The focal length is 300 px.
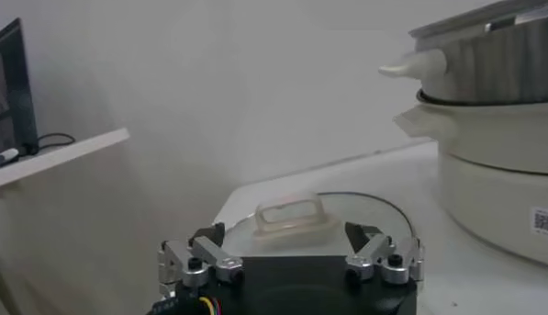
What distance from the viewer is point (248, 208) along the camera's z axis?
0.569m

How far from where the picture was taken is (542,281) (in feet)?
0.818

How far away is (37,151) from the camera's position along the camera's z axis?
0.540m

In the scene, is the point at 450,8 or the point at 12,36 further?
the point at 12,36

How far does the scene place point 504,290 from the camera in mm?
251

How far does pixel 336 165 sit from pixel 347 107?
124 mm

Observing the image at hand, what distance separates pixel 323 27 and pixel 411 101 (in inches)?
9.03

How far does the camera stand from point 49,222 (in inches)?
34.08

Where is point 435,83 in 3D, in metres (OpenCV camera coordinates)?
(0.157, -0.072, 0.294)

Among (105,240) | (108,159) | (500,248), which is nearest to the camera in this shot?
(500,248)

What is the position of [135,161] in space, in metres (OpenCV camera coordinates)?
(-0.349, 0.009, 0.751)

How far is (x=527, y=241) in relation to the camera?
0.257 m

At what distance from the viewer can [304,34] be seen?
1.960 feet

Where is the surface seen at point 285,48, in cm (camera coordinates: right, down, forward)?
(2.4, -22.1, 61.1)

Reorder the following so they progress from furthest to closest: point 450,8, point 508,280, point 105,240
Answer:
1. point 105,240
2. point 450,8
3. point 508,280

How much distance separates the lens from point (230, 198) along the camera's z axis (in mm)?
645

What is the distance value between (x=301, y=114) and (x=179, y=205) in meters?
0.388

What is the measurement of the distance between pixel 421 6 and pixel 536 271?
1.555 ft

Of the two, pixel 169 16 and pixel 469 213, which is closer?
pixel 469 213

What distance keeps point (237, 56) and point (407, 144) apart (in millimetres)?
402

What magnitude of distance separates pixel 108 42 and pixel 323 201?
1.935 ft

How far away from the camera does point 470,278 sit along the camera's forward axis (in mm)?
273

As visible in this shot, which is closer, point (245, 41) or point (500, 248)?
point (500, 248)
